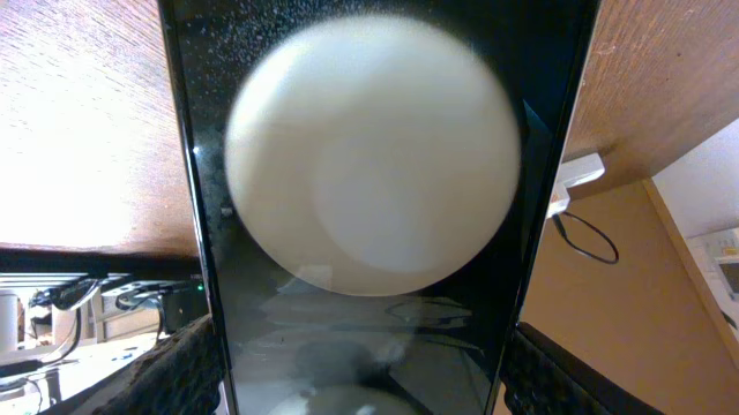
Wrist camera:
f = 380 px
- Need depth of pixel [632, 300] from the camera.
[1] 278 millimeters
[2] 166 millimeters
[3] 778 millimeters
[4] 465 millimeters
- [3]
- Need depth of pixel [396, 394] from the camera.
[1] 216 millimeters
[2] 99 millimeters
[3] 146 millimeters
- [2]
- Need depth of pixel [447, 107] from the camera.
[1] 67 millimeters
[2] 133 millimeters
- [1]
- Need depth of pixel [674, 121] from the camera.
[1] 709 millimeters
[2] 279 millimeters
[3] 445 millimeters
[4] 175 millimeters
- [3]
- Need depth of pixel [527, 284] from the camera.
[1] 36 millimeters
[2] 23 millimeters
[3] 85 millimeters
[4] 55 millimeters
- [3]
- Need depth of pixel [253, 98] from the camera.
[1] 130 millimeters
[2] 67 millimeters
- [2]
